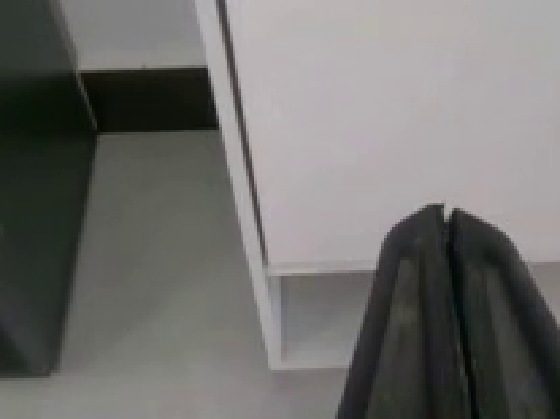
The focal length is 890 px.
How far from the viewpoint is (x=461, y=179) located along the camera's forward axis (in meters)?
0.50

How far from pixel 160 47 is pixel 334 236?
12.57 inches

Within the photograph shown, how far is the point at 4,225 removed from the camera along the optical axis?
61.2 centimetres

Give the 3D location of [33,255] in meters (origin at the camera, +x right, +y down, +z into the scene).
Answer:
(-0.177, 0.035, 0.665)

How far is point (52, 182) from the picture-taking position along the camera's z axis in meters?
0.72

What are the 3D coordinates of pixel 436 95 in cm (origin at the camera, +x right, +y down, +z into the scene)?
(8.1, -5.8, 45.3)

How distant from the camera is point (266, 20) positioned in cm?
41.8

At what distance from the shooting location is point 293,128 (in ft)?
1.55

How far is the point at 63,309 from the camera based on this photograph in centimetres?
71.3

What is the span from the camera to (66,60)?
2.538ft

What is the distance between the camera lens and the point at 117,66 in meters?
0.80

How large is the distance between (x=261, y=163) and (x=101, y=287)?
0.970 ft

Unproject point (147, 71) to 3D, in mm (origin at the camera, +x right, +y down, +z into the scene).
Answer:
(-114, -119, 806)

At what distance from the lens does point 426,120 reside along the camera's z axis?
46.5cm
